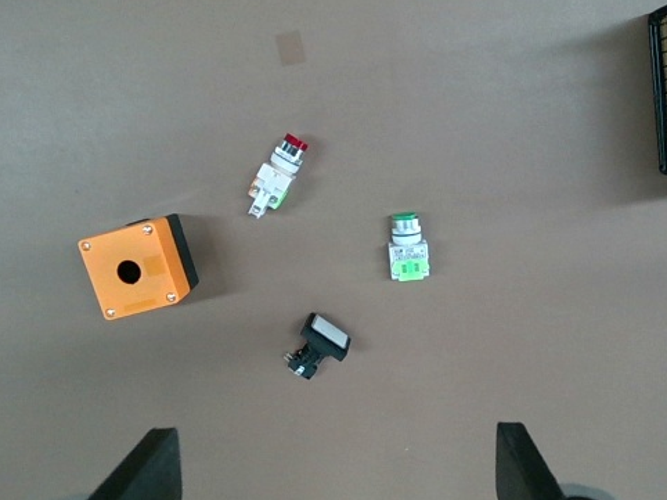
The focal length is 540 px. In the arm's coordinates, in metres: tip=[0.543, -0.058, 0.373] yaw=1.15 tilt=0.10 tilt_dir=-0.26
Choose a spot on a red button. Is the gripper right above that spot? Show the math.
Red button: at (278, 171)
Where the gripper would land: (358, 226)
Offset right in the picture ≈ -0.072 m
Offset up in the picture ≈ 0.059 m
Picture right, in the arm's axes = (cos(yaw), sin(yaw)) = (cos(1.15), sin(1.15)) = (0.408, 0.913)
Picture up, in the arm's axes = (-sin(yaw), cos(yaw)) = (-0.913, 0.408)
Move = offset right × picture right + offset up × picture up = -0.072 × (0.408, 0.913) + 0.059 × (-0.913, 0.408) = (-0.083, -0.042) m
Goal = tip + move = (0.543, -0.058) + (-0.083, -0.042) = (0.460, -0.100) m
Length of the move = √((-0.083)² + (-0.042)²) = 0.093 m
Lined up (within 0.02 m)? 0.093 ≥ 0.02, so no
